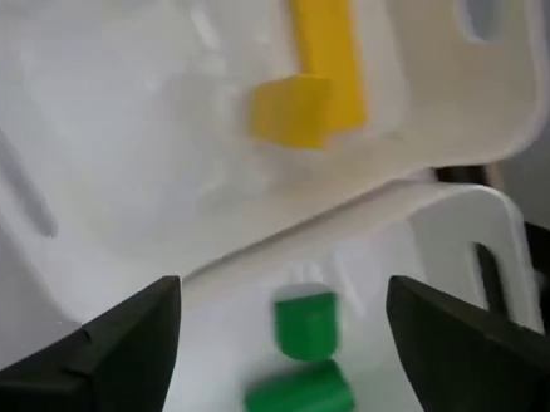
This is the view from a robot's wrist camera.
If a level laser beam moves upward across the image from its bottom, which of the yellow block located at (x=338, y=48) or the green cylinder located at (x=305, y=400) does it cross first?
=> the green cylinder
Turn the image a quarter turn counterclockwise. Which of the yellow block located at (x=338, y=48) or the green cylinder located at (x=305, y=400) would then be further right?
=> the green cylinder
